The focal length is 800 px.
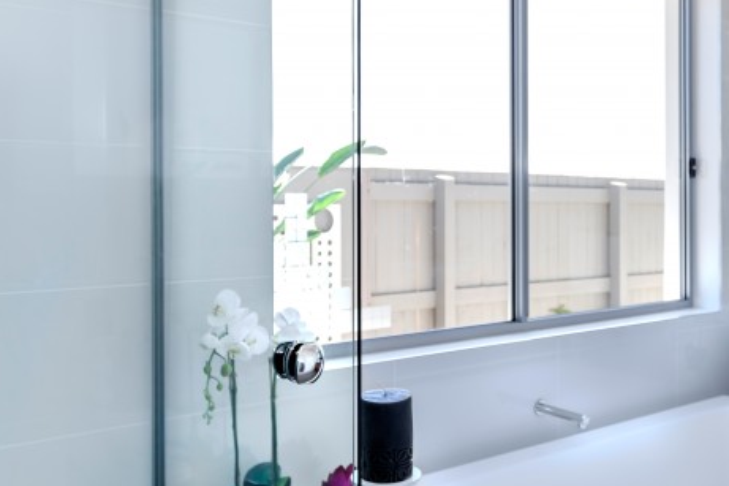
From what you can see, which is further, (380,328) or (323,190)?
(380,328)

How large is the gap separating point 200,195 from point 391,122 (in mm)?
1369

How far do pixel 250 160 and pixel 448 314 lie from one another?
63.2 inches

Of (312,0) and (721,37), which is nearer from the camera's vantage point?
(312,0)

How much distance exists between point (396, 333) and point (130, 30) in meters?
1.42

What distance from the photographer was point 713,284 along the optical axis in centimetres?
298

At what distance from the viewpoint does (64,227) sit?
48.5 inches

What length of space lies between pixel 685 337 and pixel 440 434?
1.15 m

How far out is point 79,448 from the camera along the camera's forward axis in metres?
1.27

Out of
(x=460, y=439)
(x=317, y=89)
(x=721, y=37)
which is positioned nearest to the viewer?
(x=317, y=89)

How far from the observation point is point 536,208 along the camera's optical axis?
290cm

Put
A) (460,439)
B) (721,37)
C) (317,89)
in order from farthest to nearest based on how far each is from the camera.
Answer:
1. (721,37)
2. (460,439)
3. (317,89)

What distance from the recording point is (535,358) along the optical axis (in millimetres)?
2476

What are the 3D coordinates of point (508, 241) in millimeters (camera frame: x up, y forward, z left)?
(5, 2675, -493)

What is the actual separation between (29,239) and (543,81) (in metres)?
1.99

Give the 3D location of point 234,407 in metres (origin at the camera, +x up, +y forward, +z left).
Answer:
(-0.25, 1.27, 0.19)

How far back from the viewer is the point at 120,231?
4.15 feet

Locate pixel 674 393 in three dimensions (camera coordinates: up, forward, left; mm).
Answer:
(-556, 2828, -1144)

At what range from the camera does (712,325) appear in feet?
9.68

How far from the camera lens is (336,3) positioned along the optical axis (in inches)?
45.6

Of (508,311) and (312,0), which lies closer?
(312,0)

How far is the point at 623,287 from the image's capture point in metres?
3.05

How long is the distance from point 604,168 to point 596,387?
893mm
